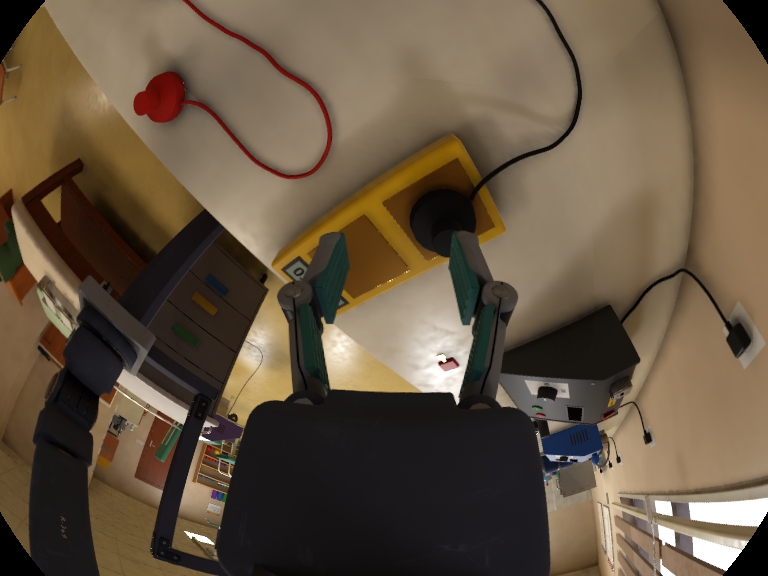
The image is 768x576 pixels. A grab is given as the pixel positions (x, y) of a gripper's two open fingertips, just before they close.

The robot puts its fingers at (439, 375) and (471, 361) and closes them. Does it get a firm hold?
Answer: No

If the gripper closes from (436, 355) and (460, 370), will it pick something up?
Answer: No

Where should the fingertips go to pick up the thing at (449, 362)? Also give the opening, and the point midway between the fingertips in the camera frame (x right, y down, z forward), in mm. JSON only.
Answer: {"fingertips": [[432, 365], [460, 355]], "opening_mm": 51, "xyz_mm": [101, 117, 413]}

